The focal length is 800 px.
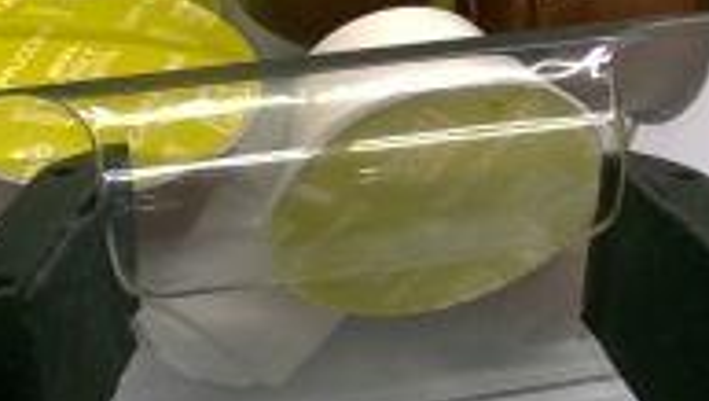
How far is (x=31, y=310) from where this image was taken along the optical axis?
0.071 m

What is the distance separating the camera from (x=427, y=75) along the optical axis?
100mm

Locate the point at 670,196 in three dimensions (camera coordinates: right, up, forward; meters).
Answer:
(0.036, 0.001, 0.094)

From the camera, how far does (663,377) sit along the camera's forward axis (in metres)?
0.094

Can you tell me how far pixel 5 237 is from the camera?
80 millimetres

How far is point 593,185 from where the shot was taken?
0.099m

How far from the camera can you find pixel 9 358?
0.072 m

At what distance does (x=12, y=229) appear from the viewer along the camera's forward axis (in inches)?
3.21

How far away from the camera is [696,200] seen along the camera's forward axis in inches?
3.65

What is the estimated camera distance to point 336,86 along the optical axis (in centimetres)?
9.8
